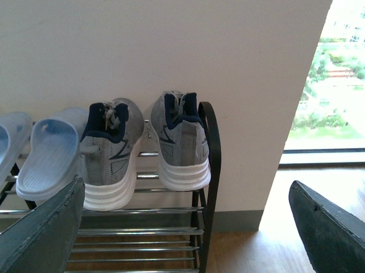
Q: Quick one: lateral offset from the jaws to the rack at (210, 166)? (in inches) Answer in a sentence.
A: Laterally, the rack at (210, 166) lies away from the gripper tips by 2.1 inches to the right.
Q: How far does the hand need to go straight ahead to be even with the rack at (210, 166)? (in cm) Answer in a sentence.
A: In the pointing direction, the distance still to close between the jaws and the rack at (210, 166) is 20.9 centimeters.
